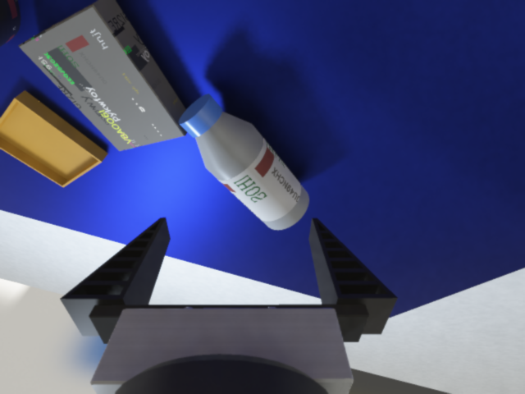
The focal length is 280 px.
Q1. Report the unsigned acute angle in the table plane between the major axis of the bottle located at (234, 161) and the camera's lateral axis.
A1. ~54°.

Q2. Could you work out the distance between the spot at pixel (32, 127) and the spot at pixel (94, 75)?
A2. ~14.0cm.

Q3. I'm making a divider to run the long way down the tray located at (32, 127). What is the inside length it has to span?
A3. ~9.2cm.

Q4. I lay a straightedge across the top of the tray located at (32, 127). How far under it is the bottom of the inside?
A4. ~1.0cm.

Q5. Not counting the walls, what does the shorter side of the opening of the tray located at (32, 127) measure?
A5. ~7.7cm.

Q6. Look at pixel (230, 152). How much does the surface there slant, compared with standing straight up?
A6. ~49°.

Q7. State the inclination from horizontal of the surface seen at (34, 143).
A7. ~0°.

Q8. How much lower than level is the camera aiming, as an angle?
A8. ~38°.

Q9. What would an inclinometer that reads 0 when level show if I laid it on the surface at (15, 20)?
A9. ~86°.

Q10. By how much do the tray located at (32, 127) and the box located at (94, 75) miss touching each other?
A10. ~4.4cm.

